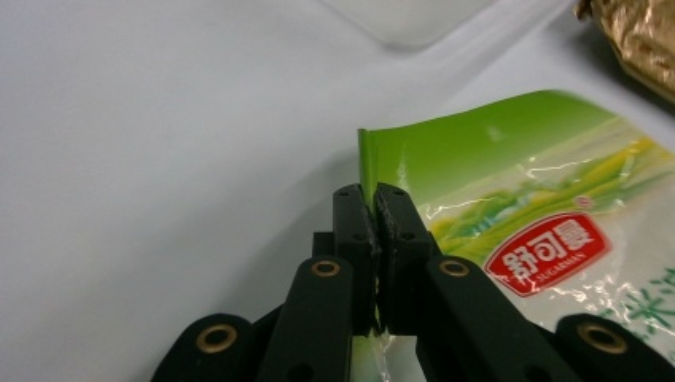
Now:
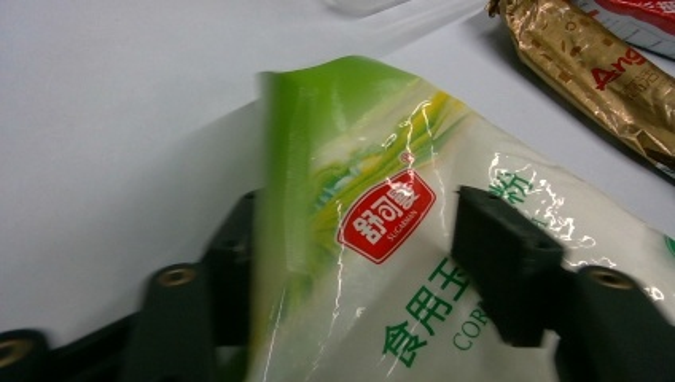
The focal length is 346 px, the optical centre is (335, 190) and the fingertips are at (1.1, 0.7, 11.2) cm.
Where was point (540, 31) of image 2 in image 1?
[651, 31]
